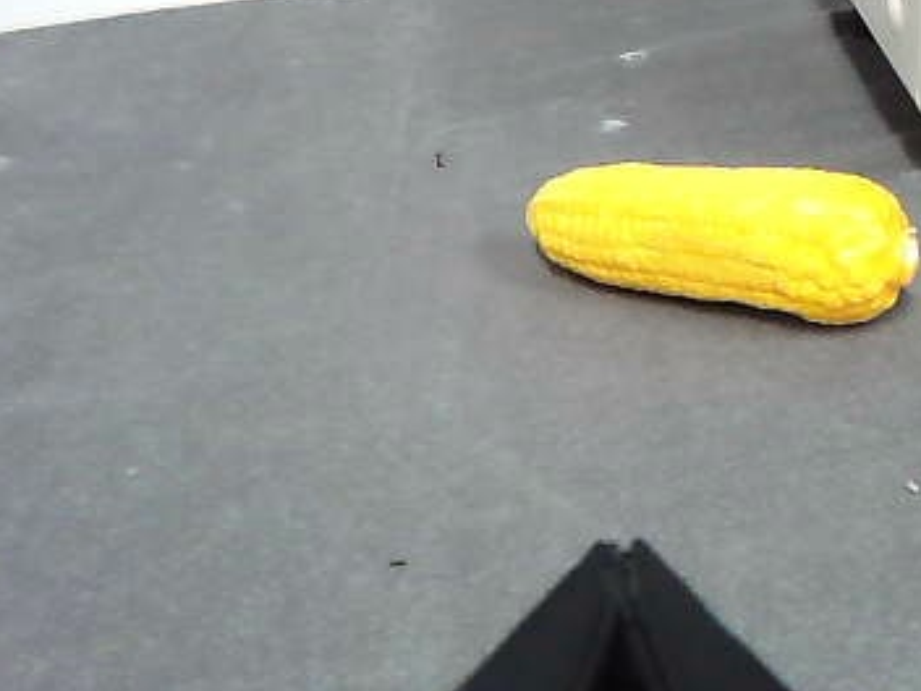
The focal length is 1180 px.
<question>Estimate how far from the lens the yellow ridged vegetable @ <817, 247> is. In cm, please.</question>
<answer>About 35.0 centimetres.</answer>
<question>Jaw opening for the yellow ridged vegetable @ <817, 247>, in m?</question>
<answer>About 0.042 metres.</answer>
